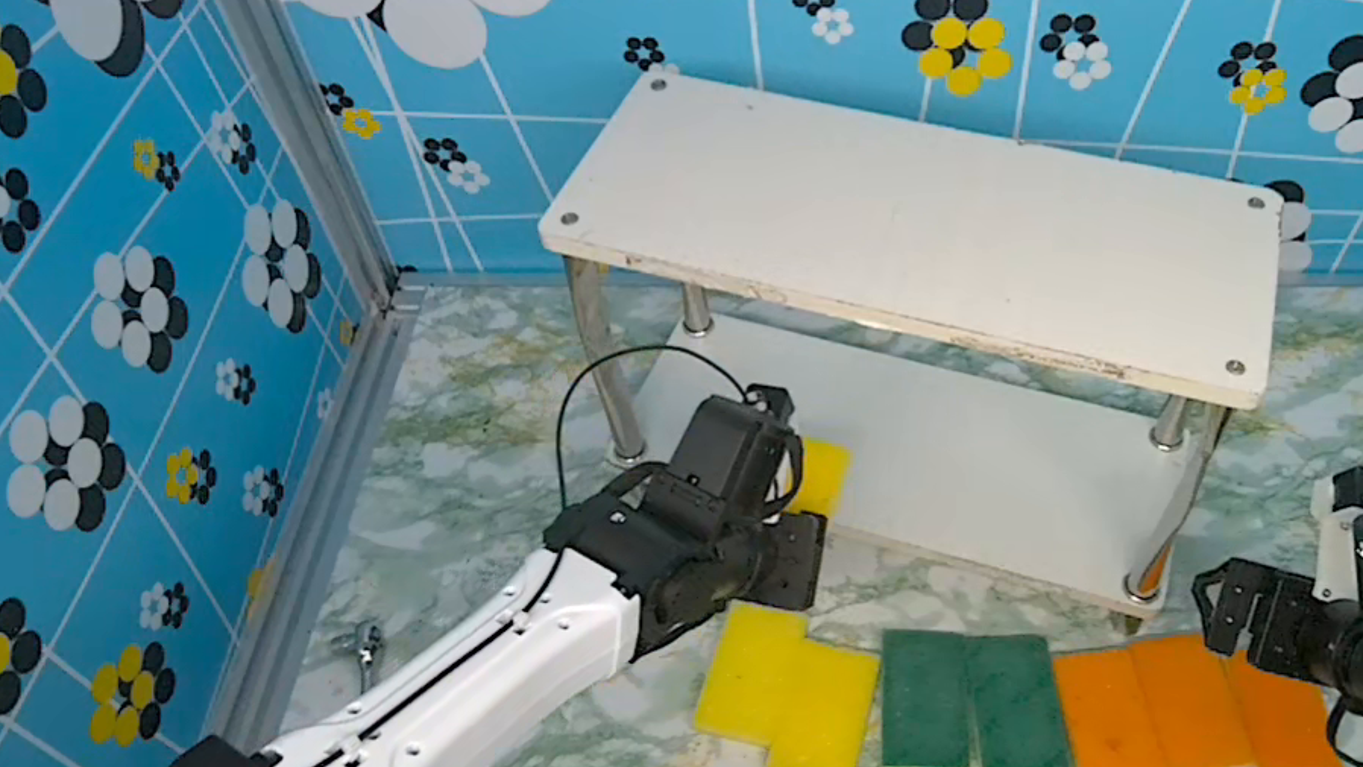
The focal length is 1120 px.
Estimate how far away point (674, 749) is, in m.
0.903
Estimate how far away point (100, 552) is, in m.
0.827
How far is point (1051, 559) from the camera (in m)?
0.935
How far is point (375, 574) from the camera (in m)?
1.017
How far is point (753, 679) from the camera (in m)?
0.921
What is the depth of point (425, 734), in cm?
47.6
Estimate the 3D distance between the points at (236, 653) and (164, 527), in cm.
16.8
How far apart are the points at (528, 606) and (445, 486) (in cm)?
57.9
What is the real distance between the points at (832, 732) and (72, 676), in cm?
55.5
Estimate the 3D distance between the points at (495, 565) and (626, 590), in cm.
49.4
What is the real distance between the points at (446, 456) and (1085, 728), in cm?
64.5
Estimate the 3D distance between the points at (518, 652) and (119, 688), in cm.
52.2
